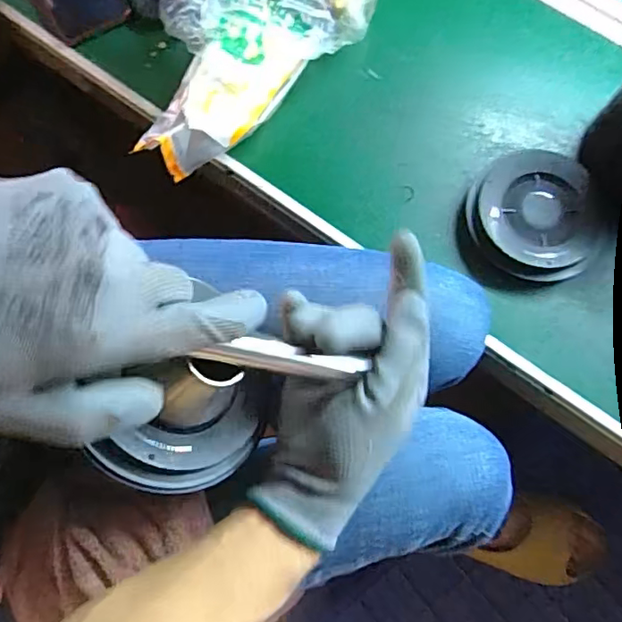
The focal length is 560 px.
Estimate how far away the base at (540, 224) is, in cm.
50.2
